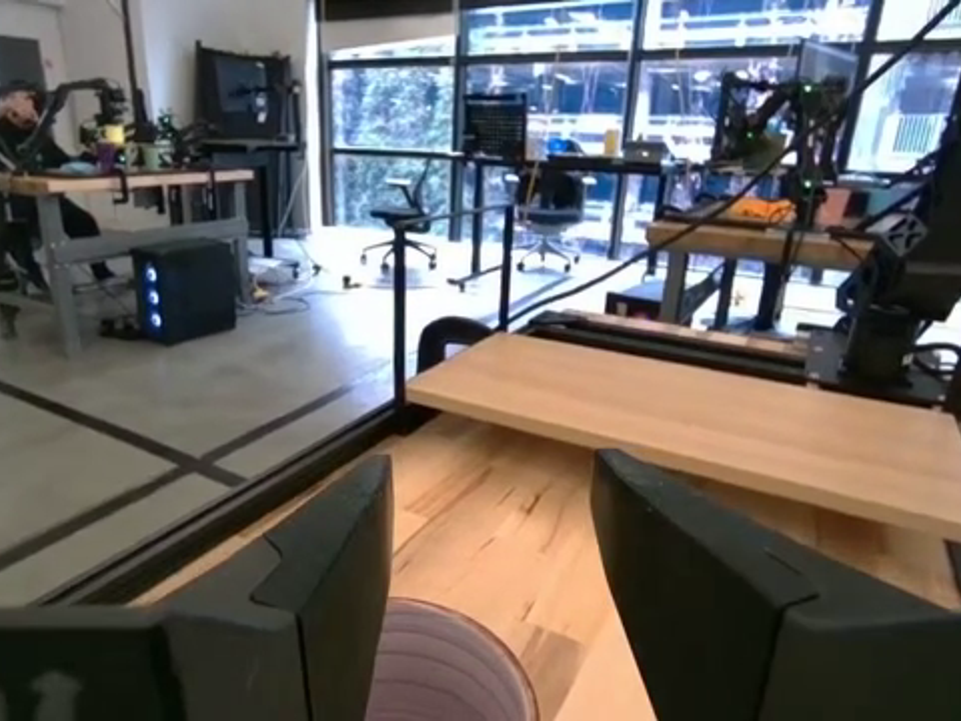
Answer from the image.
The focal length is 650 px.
**Where does the half-hidden purple mug at pixel x=443, y=661 sit relative to the end effector, in its frame, along all three axes?**
To get to the half-hidden purple mug at pixel x=443, y=661: 6 mm left, 102 mm down and 64 mm forward.

